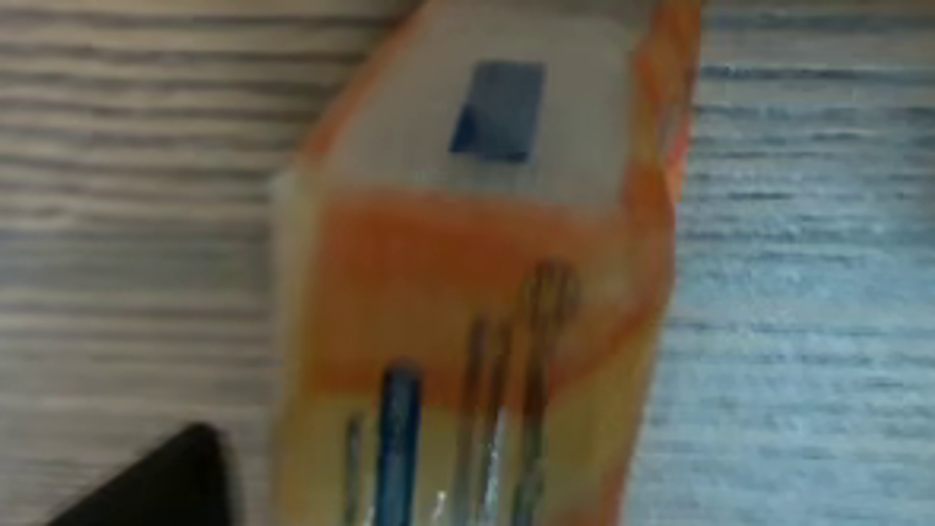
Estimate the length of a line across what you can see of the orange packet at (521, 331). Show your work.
Actual size ≈ 2.4 cm
Edges: (280, 304), (654, 347)
Size in pixels = √((654 − 280)² + (347 − 304)²) = 376 px
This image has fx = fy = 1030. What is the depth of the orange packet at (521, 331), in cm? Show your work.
Depth = focal length × actual size / size in pixels = 1030 × 2.4 / 376 = 6.6 cm
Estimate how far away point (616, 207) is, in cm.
6.3
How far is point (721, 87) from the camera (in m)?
0.110
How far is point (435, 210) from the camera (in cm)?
6.2
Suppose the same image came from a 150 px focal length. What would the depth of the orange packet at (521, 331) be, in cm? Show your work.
Depth = focal length × actual size / size in pixels = 150 × 2.4 / 376 = 1.0 cm
